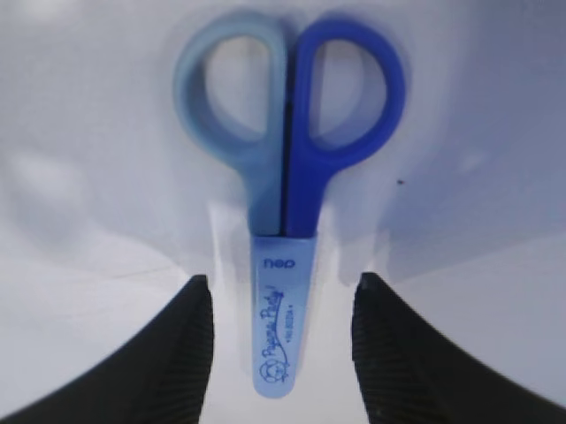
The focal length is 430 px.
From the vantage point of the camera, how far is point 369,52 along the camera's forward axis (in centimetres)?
9.8

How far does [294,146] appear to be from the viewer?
0.107m

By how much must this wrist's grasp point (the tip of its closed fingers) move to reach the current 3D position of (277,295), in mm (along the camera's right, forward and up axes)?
(-1, 6, -4)

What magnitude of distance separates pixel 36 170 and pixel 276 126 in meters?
0.064

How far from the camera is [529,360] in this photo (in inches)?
5.98

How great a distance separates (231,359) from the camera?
15.1 centimetres

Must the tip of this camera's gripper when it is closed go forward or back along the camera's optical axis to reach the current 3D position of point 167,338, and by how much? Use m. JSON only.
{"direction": "back", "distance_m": 0.037}

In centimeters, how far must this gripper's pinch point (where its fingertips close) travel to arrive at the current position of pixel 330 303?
2.5

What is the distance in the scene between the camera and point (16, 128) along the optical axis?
0.357ft

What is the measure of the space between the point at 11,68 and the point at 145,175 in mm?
39

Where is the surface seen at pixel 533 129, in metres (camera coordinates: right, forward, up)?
(0.062, 0.109, 0.016)

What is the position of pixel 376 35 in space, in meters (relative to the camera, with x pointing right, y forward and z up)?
(0.020, 0.096, 0.035)

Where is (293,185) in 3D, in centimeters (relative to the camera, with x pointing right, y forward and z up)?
(0.2, 11.1, 0.3)

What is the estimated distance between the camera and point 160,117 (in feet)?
0.352

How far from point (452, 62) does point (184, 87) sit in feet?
0.205

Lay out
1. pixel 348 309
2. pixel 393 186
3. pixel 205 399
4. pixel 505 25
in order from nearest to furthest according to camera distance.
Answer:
1. pixel 505 25
2. pixel 393 186
3. pixel 348 309
4. pixel 205 399

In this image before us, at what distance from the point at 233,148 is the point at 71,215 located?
5.1 cm

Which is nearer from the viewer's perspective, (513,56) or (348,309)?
(513,56)

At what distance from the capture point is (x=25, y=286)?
13.4 centimetres

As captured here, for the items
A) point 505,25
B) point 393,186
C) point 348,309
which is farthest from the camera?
point 348,309

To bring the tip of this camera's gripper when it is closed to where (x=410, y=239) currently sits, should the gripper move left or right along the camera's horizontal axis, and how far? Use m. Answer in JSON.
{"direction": "right", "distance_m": 0.038}

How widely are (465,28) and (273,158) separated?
0.052m

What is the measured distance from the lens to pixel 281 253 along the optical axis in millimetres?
119

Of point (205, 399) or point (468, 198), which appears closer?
point (468, 198)

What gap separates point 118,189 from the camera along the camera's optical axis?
117mm

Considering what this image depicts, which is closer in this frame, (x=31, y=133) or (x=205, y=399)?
(x=31, y=133)

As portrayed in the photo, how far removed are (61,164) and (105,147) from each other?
13 mm
